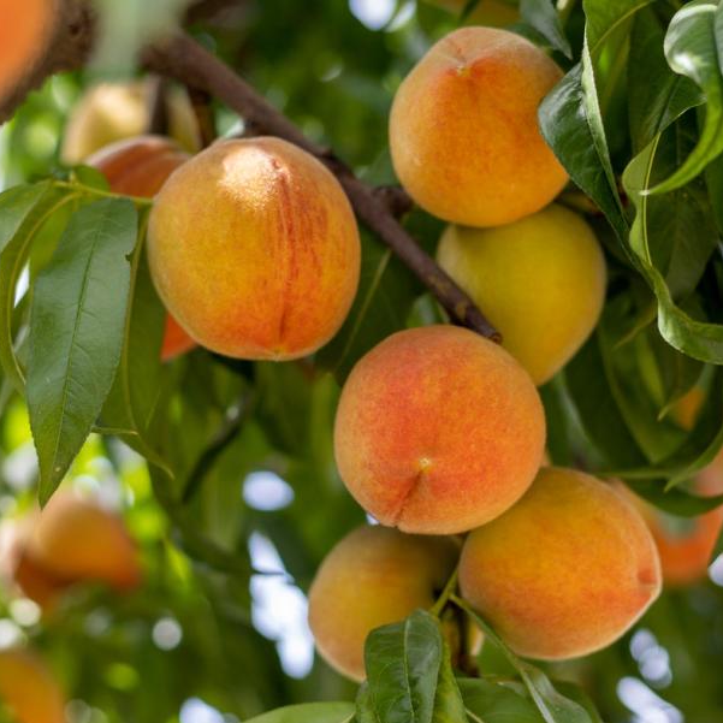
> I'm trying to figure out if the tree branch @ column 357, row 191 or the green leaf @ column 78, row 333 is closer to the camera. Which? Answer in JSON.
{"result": "green leaf"}
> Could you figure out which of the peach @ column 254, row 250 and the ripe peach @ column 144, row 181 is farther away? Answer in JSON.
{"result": "ripe peach"}
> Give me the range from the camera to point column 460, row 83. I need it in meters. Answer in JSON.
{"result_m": 0.668}
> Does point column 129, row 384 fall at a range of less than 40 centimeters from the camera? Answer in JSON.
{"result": false}
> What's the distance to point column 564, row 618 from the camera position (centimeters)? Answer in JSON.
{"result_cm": 67.4}
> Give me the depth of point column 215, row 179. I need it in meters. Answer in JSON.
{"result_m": 0.661}
